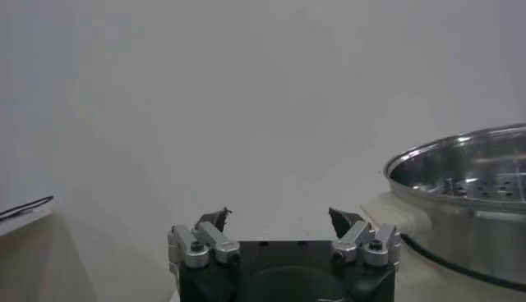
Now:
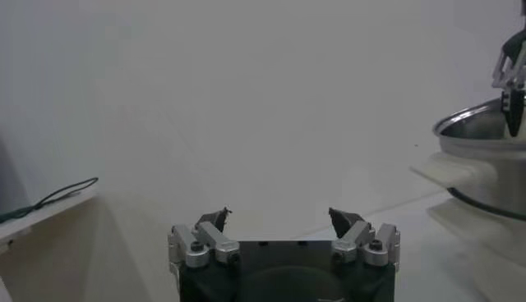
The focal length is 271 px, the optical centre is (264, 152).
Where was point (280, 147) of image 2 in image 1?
[247, 169]
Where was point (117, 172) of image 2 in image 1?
[76, 190]
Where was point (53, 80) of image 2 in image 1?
[7, 91]
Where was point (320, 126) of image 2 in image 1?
[286, 150]
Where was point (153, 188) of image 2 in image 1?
[114, 207]
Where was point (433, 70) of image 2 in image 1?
[395, 100]
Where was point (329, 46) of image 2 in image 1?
[297, 72]
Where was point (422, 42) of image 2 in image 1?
[385, 73]
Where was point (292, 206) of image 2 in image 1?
[258, 227]
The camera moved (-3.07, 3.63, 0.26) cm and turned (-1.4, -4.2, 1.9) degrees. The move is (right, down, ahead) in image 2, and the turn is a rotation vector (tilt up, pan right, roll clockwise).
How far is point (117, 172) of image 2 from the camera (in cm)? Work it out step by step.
In image 1: (76, 190)
Lens distortion: small
Corrected for the turn = (76, 190) rotated by (1.4, 4.2, -1.9) degrees = (106, 187)
Parallax in y = 187 - 172 = 15 px
Pixels from centre = 187 - 152 = 35 px
Depth = (focal length * move down - pixels from centre * move ahead) / parallax = (271 * 3.63 - 35 * 0.26) / 15 = (983.73 - 9.1) / 15 = 974.63 / 15 = 65.0 cm
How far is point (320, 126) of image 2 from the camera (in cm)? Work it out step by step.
In image 1: (286, 150)
Lens distortion: small
Corrected for the turn = (286, 150) rotated by (1.4, 4.2, -1.9) degrees = (306, 142)
Parallax in y = 142 - 126 = 16 px
Pixels from centre = 142 - 152 = -10 px
Depth = (focal length * move down - pixels from centre * move ahead) / parallax = (271 * 3.63 - (-10) * 0.26) / 16 = (983.73 - (-2.6)) / 16 = 986.33 / 16 = 61.6 cm
